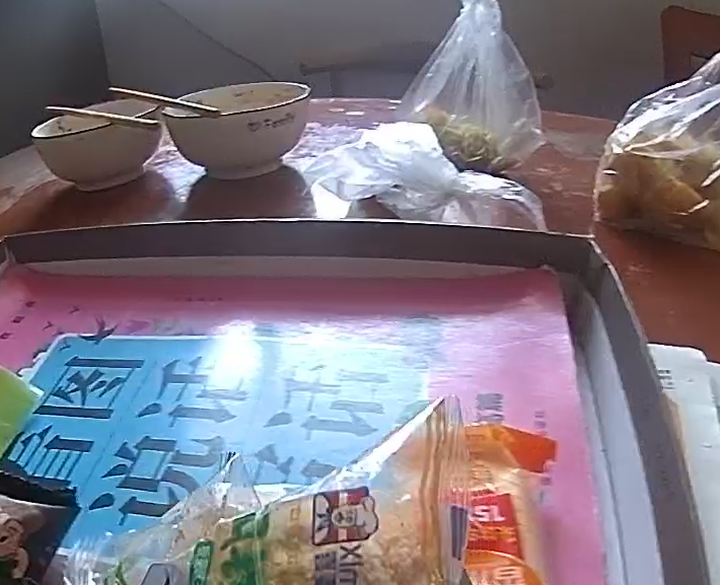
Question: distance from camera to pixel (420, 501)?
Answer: Around 0.104 m.

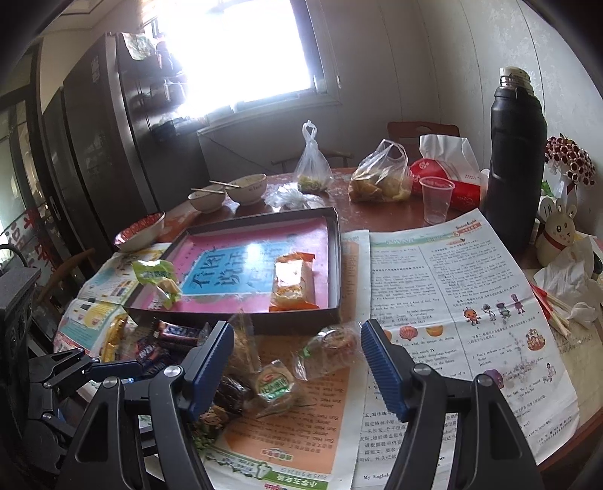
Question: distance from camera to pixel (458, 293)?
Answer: Around 0.232 m.

